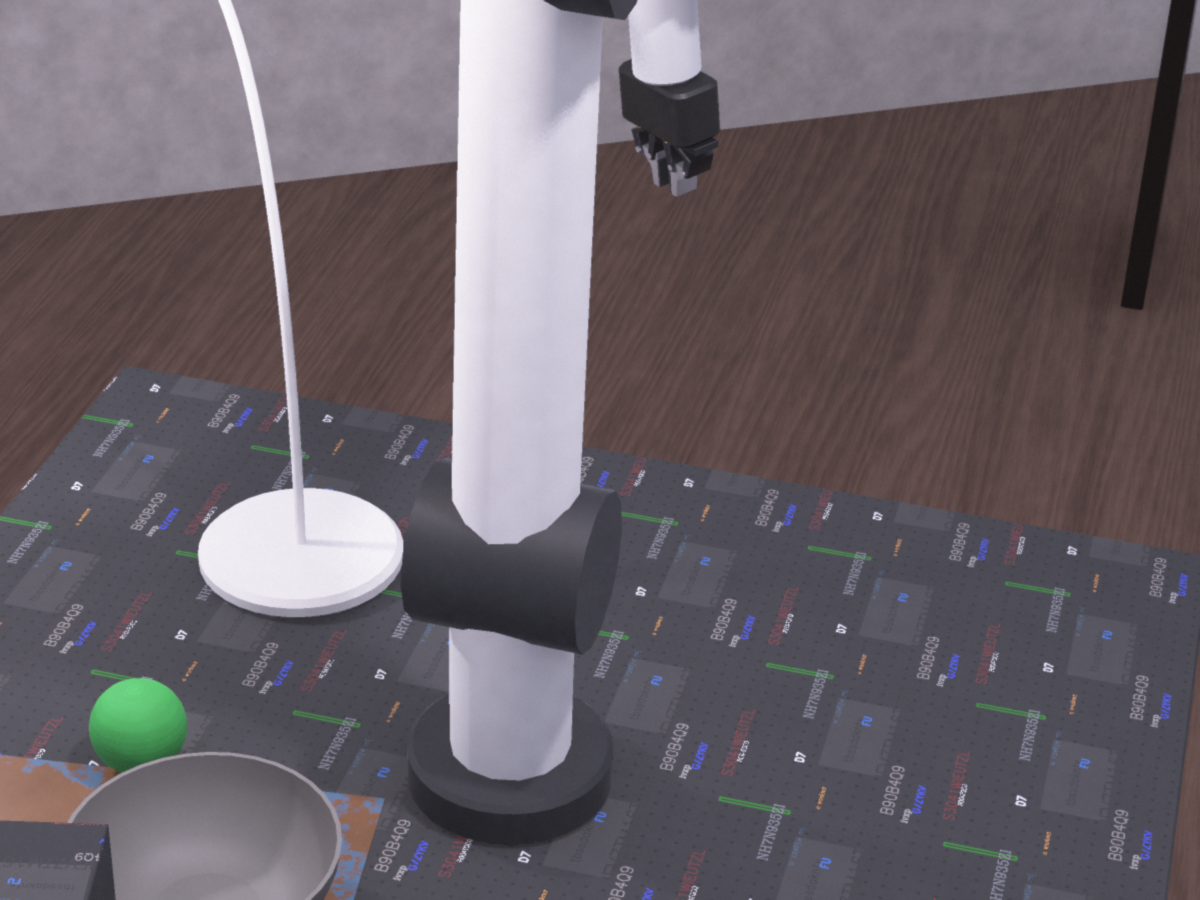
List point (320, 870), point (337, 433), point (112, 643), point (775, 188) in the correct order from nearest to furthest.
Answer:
point (320, 870) < point (112, 643) < point (337, 433) < point (775, 188)

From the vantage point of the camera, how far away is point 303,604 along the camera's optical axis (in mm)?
1928

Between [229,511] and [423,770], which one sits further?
[229,511]

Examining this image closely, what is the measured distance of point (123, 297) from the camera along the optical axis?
399.1cm

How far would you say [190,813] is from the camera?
5.619 feet

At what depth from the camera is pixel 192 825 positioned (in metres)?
1.711

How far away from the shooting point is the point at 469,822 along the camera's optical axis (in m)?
1.726

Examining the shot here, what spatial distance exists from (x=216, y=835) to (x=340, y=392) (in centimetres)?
210.0

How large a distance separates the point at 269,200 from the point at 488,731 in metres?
0.425

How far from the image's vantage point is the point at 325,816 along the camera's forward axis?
5.489 ft

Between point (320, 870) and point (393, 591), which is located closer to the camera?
point (320, 870)

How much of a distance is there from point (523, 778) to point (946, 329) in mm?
2361

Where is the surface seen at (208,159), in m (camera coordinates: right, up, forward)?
(-0.649, 0.482, 4.262)

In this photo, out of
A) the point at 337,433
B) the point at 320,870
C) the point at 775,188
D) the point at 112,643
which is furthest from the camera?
the point at 775,188

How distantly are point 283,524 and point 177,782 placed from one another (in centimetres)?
34.3

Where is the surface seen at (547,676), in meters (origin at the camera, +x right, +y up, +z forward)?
(-0.035, -0.150, 1.698)

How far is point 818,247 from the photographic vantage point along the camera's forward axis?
13.765 feet

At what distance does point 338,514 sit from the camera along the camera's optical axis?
2023mm

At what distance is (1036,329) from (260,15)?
1.341m

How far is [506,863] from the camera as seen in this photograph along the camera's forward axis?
1720 millimetres

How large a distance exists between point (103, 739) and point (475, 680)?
0.263m

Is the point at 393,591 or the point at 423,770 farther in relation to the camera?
the point at 393,591

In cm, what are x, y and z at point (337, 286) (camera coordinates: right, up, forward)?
(-41.3, 25.7, 404.0)
